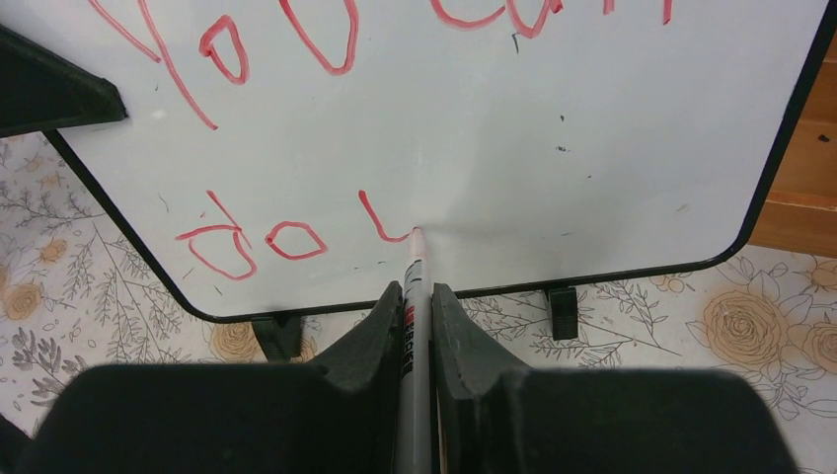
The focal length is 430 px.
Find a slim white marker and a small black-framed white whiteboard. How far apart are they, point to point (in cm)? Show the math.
Slim white marker: pixel (413, 281), depth ≈ 15.5 cm
Small black-framed white whiteboard: pixel (553, 118), depth ≈ 17.3 cm
Offset across the image ≈ 8.6 cm
Depth offset = 17.3 − 15.5 = 1.8 cm
Total distance = √(offset across the image² + depth offset²) = √(8.6² + 1.8²) = 8.8 cm
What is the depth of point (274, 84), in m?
0.162
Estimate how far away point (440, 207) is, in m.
0.200
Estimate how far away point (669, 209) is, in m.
0.204
